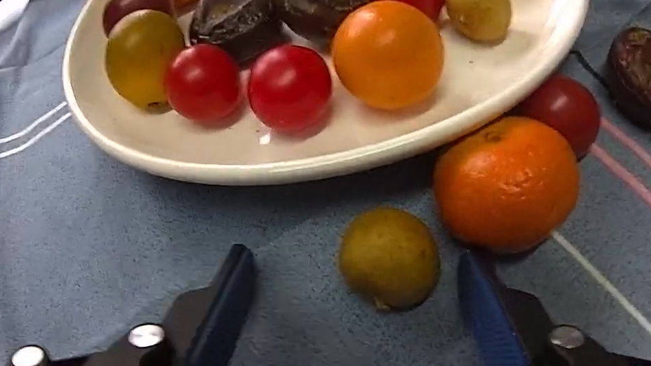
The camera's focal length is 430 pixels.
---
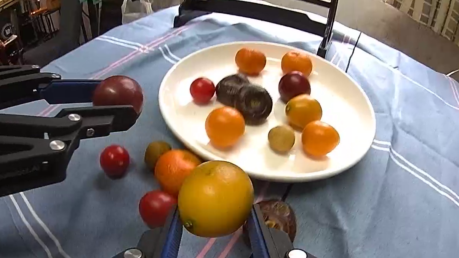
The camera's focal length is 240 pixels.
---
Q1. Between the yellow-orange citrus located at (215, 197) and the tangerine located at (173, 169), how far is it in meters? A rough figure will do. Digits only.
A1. 0.09

